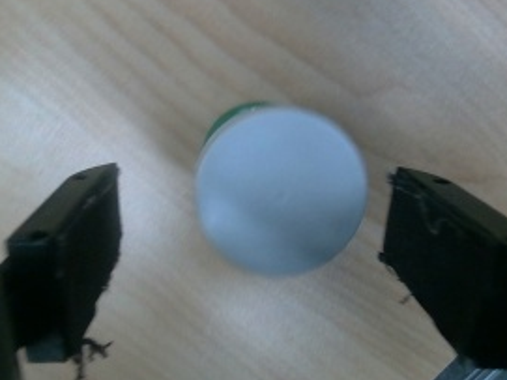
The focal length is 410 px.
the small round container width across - 3.9 cm
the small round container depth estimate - 9.4 cm
